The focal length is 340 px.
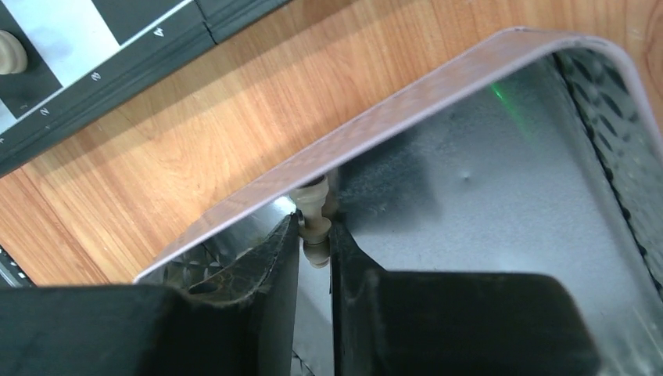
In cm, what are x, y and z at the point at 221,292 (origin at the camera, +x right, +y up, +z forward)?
(-2.2, -2.2, 7.0)

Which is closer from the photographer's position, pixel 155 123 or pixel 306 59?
pixel 306 59

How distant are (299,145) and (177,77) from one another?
0.060m

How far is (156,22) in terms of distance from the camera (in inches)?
4.48

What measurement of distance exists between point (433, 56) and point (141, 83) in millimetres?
106

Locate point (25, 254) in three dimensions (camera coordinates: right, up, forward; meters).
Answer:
(-0.204, -0.046, 0.224)

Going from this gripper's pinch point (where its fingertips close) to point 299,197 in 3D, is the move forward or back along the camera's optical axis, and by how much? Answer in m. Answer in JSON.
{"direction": "back", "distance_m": 0.020}

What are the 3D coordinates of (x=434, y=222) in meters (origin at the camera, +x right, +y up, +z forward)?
(0.045, -0.015, 0.142)

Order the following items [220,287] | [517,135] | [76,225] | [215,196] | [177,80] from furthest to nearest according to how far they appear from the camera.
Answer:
[76,225] → [215,196] → [177,80] → [517,135] → [220,287]

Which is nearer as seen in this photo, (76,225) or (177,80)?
(177,80)

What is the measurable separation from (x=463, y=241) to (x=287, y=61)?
0.103 metres

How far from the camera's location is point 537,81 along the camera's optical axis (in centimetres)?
11.2

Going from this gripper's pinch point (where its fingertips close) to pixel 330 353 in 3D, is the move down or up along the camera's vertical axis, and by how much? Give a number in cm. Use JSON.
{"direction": "down", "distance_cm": 7.8}

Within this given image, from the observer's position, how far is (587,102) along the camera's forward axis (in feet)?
0.328

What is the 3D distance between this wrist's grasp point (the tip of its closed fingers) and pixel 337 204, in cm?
1.4

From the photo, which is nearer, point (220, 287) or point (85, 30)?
point (220, 287)

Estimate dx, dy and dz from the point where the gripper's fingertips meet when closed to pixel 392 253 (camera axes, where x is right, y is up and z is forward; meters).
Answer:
(0.035, -0.013, 0.004)

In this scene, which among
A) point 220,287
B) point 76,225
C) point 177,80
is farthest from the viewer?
point 76,225

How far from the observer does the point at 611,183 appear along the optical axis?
120 mm

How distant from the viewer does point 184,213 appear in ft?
0.573

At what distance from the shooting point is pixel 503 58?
77mm

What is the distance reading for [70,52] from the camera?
0.126 m

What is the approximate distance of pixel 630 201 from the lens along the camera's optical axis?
109 mm

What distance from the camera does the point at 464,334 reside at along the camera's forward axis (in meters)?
0.030

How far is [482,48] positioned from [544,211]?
0.068 m

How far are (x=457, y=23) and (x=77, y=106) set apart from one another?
14.9cm

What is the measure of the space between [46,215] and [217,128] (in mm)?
139
